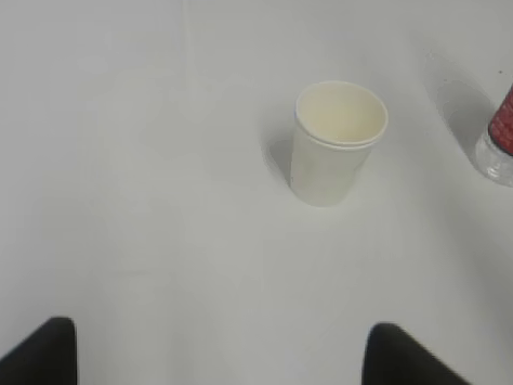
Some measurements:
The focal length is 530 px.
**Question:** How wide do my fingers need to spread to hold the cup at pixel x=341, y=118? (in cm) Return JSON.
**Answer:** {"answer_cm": 5.8}

